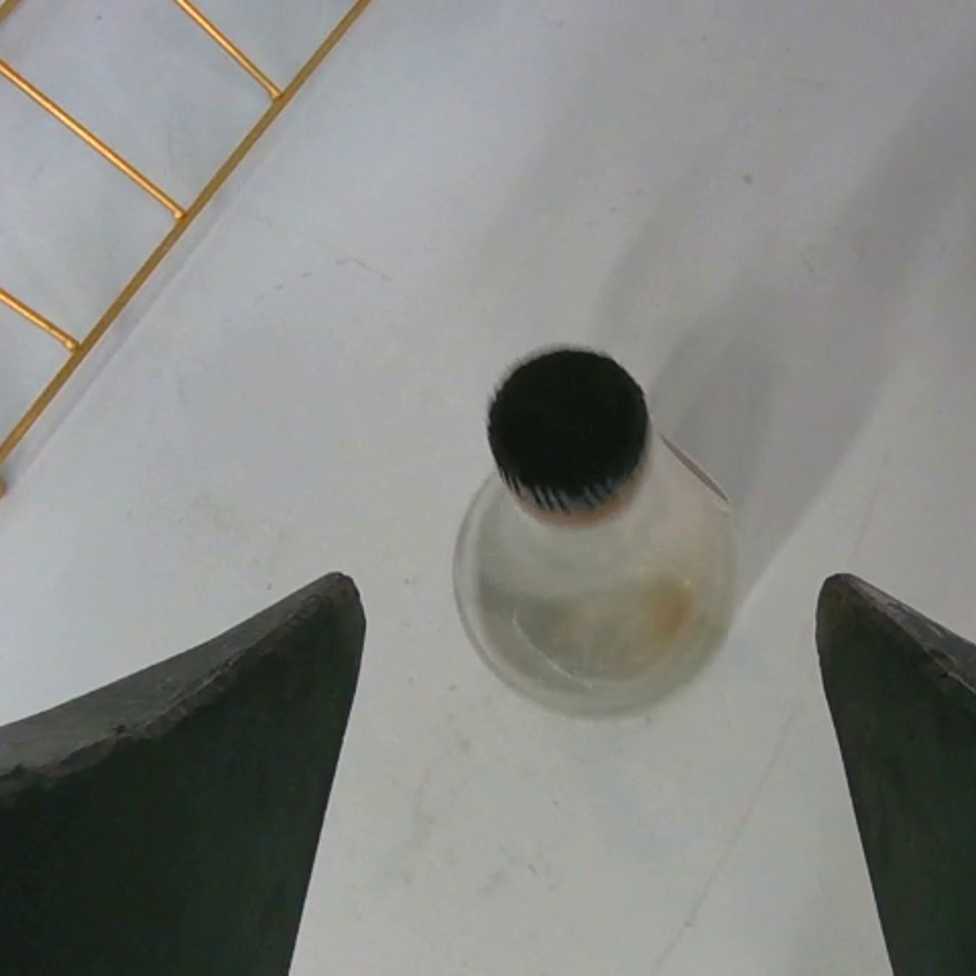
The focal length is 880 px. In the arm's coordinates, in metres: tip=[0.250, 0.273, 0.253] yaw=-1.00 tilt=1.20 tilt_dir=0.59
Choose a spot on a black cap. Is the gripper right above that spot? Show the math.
Black cap: at (566, 421)
Where the gripper would land: (629, 705)
Offset right in the picture ≈ -0.003 m
Offset up in the picture ≈ 0.029 m
Picture right, in the arm's axes = (cos(yaw), sin(yaw)) = (cos(-1.00), sin(-1.00)) = (0.540, -0.841)
Picture up, in the arm's axes = (-sin(yaw), cos(yaw)) = (0.841, 0.540)
Move = offset right × picture right + offset up × picture up = -0.003 × (0.540, -0.841) + 0.029 × (0.841, 0.540) = (0.023, 0.018) m
Target = tip + move = (0.250, 0.273) + (0.023, 0.018) = (0.273, 0.291) m
Distance to move = √(0.023² + 0.018²) = 0.029 m
Lined up (within 0.02 m)? 0.029 ≥ 0.02, so no
